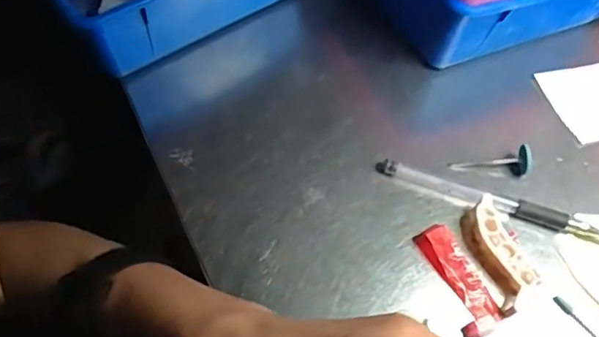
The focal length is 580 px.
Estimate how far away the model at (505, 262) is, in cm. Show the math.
Endpoints: (470, 208), (524, 295)
Physical span ≈ 5.8 cm
Apparent span = sqrt((524 - 470)^2 + (295 - 208)^2) = 102 px
Depth = focal length * physical span / apparent span = 580 * 5.8 / 102 = 33.0 cm
